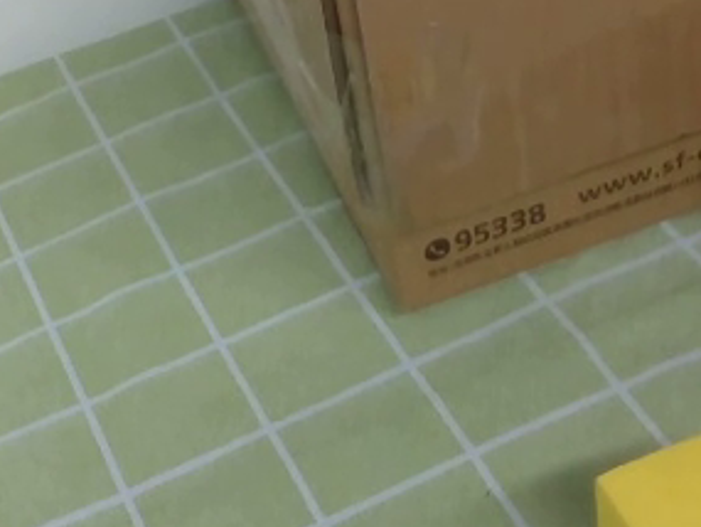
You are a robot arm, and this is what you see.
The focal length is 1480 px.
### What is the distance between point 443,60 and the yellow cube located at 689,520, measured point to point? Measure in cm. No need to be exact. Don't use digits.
fourteen centimetres

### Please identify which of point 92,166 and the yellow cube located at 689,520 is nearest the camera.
the yellow cube located at 689,520

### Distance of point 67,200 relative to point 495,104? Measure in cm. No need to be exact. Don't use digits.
twenty centimetres

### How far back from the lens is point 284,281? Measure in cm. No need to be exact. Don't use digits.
fifty-three centimetres

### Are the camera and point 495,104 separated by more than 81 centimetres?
no

